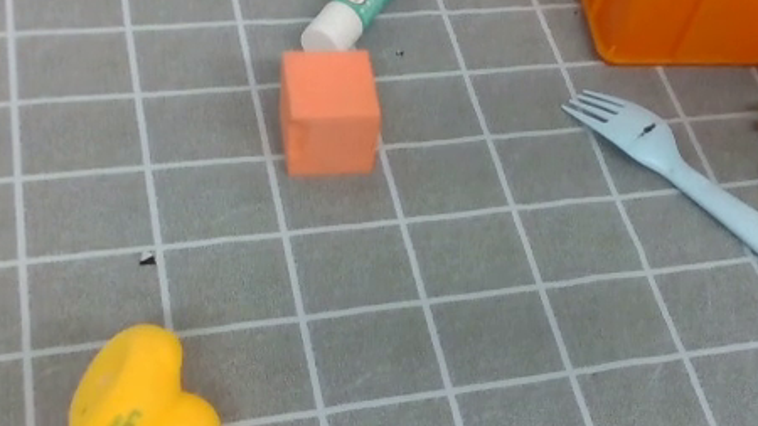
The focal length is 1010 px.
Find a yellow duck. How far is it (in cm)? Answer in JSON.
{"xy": [132, 411], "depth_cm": 32.0}
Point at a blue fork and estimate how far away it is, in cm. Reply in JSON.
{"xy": [622, 122], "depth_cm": 46.4}
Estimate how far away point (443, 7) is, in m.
0.503
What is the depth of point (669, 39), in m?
0.484
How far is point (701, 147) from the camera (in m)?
0.476
